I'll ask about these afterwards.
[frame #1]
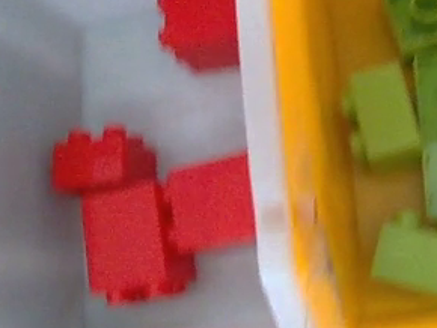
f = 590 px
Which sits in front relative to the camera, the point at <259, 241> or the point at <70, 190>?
the point at <259, 241>
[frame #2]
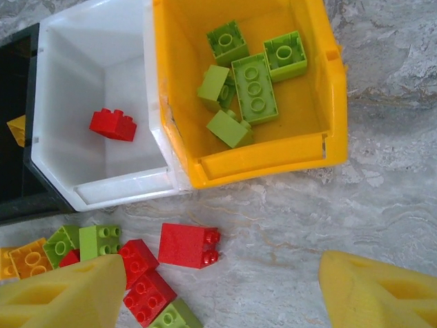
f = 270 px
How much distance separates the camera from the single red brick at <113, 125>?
roughly 260 millimeters
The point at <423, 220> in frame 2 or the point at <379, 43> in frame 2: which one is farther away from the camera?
the point at <379, 43> in frame 2
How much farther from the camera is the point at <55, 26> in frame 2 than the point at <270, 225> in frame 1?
87 millimeters
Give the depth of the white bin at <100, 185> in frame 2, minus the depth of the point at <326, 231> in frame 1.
75 millimeters
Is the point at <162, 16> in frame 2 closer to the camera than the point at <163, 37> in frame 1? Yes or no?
yes
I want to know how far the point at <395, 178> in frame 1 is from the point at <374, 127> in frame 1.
roughly 33 millimeters
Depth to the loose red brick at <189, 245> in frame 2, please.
roughly 213 millimeters
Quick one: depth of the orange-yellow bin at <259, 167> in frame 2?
roughly 204 millimeters
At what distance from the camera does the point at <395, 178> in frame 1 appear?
roughly 226 millimeters
